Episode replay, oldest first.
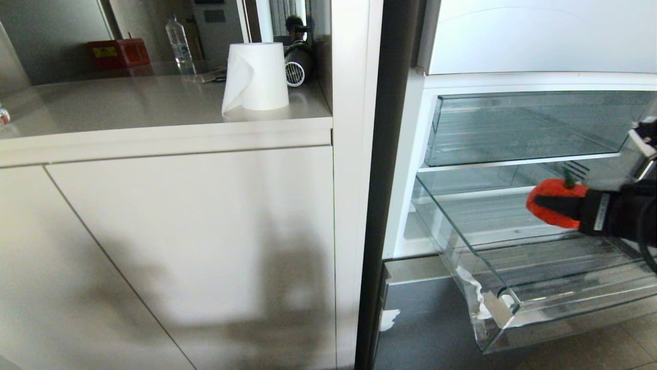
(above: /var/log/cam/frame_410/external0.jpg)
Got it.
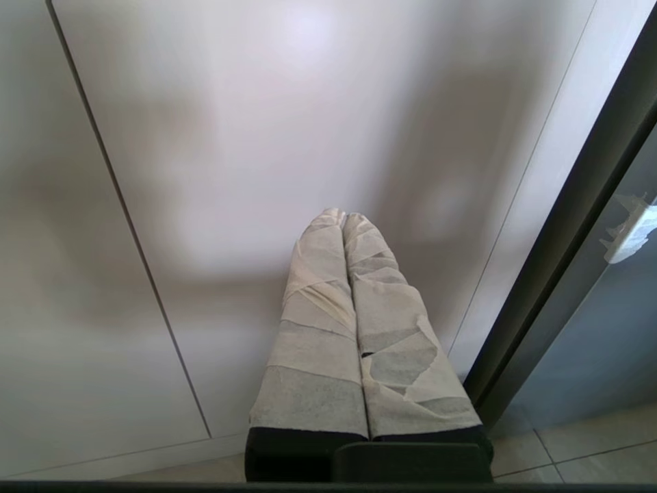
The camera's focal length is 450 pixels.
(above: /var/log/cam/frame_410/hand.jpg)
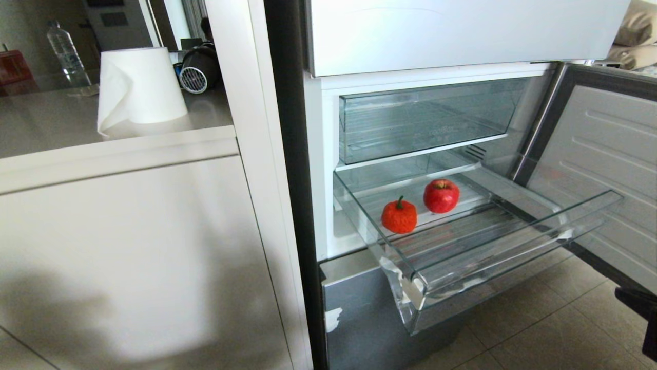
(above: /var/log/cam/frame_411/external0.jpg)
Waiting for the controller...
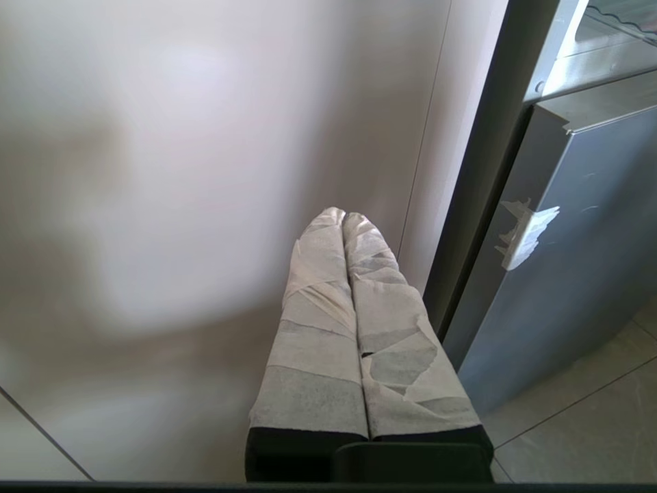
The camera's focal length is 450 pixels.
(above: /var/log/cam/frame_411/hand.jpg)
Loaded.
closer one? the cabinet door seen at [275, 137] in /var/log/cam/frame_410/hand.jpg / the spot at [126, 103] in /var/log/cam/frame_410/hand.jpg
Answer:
spot at [126, 103] in /var/log/cam/frame_410/hand.jpg
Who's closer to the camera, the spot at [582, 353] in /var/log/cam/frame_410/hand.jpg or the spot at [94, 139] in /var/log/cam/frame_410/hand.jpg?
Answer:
spot at [94, 139] in /var/log/cam/frame_410/hand.jpg
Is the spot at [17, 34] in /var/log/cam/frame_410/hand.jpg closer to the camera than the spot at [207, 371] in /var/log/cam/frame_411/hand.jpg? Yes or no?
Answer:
Yes.
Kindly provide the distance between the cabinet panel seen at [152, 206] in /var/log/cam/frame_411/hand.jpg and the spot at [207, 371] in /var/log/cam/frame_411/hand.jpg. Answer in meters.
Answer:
0.256
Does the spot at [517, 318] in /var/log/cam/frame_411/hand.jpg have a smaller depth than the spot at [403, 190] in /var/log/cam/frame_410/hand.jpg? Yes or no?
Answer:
No.
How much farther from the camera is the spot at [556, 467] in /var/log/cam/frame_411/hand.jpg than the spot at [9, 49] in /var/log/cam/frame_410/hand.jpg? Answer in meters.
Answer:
0.674
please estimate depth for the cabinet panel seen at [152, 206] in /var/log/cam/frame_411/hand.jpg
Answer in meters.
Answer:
0.345
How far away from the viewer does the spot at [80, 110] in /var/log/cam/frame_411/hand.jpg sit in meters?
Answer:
0.275
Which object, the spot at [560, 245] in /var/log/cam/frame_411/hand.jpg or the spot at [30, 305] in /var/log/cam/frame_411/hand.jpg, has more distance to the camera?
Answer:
spot at [560, 245] in /var/log/cam/frame_411/hand.jpg
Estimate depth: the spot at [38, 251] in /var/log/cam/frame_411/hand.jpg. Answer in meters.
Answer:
0.320
